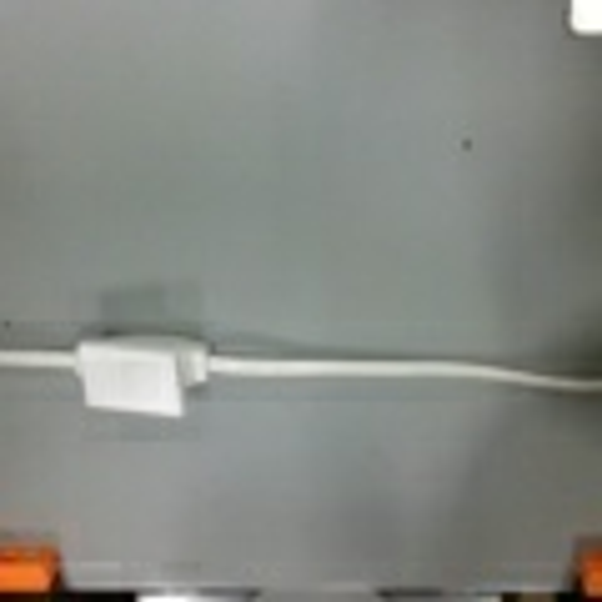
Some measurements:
distance from the inline switch seen at (132, 373) to the spot at pixel (569, 554) is roughly 235 millimeters
The scene depth at the spot at pixel (569, 554) is 388 millimeters.
The distance from the camera to the inline switch seen at (132, 373) is 323 millimeters.
Judging by eye, the spot at pixel (534, 288) is 330 millimeters from the camera.
The camera sees the spot at pixel (137, 117) at a depth of 304 millimeters.
The spot at pixel (208, 163) lies at a distance from the spot at pixel (127, 102) of about 38 millimeters.
